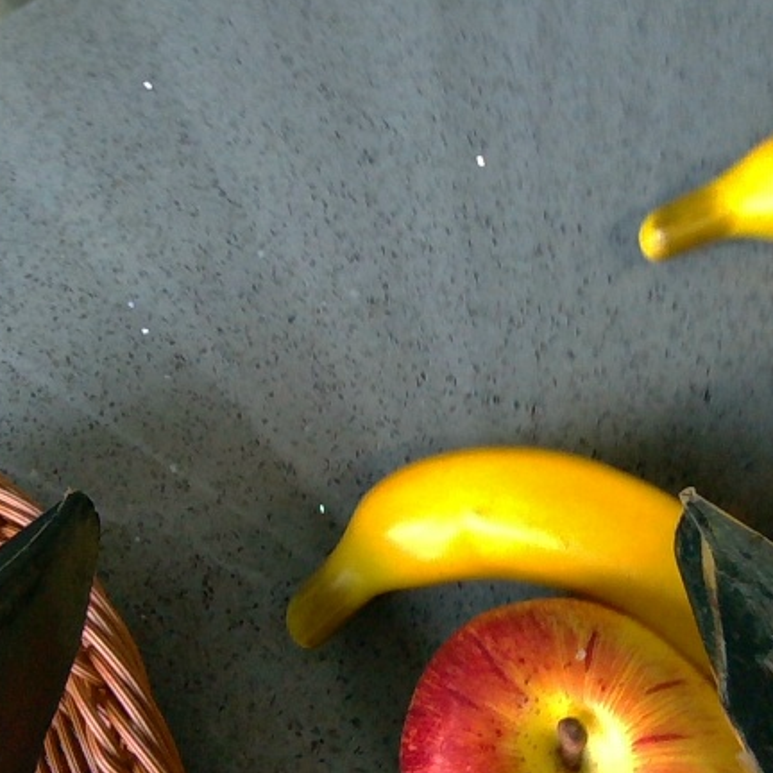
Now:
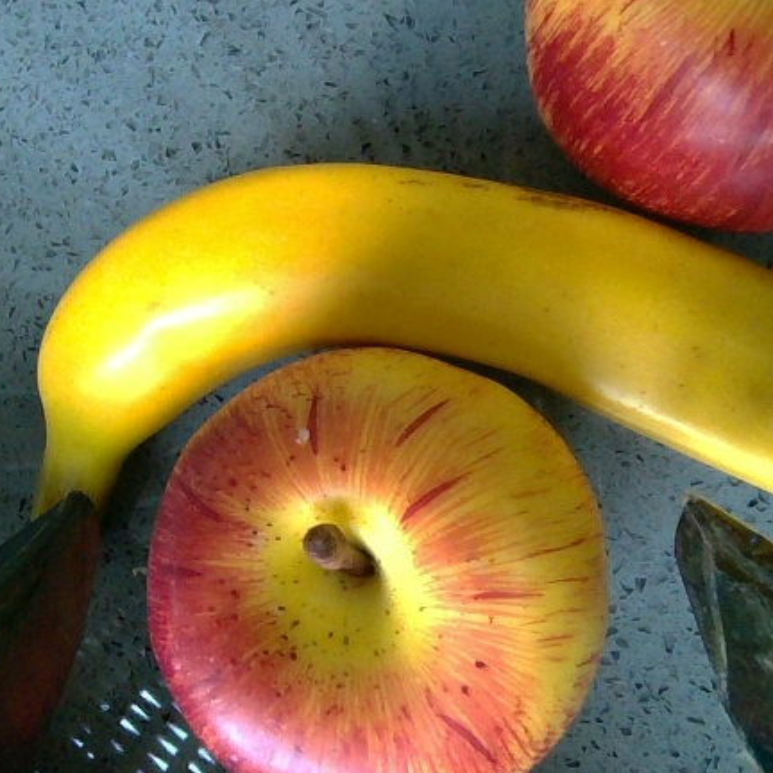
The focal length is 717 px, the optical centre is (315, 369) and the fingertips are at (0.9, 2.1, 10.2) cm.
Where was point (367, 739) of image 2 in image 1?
out of view
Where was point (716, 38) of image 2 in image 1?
out of view
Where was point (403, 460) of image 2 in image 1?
[647, 705]
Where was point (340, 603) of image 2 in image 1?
out of view
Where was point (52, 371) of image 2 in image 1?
[375, 512]
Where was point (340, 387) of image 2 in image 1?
[613, 635]
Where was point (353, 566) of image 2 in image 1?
[579, 758]
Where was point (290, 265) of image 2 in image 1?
[588, 533]
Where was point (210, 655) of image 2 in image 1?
[467, 765]
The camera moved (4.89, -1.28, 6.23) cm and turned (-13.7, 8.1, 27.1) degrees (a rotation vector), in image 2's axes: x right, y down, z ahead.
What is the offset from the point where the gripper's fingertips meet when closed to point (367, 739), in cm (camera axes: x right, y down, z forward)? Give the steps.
In image 1: out of view, so can't triangulate
Estimated depth ≈ 9.1 cm
Right of the camera = (x - centre x) · depth / focal length = (367 - 315) · 9.1 / 717 = 0.7 cm
Down from the camera = (y - centre y) · depth / focal length = (739 - 369) · 9.1 / 717 = 4.7 cm
From the fingertips = (right, down, depth) - fingertips = (0.7, 4.7, 9.1) - (0.9, 2.1, 10.2) = (-0.2, 2.6, -1.1) cm
Would the fingertips close on that exact spot? maybe
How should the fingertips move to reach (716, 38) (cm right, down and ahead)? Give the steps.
In image 1: out of view, so can't triangulate
Estimated depth ≈ 9.5 cm
Right of the camera = (x - centre x) · depth / focal length = (716 - 315) · 9.5 / 717 = 5.3 cm
Down from the camera = (y - centre y) · depth / focal length = (38 - 369) · 9.5 / 717 = -4.4 cm
From the fingertips = (right, down, depth) - fingertips = (5.3, -4.4, 9.5) - (0.9, 2.1, 10.2) = (4.4, -6.5, -0.7) cm
Would the fingertips close on that exact spot? no
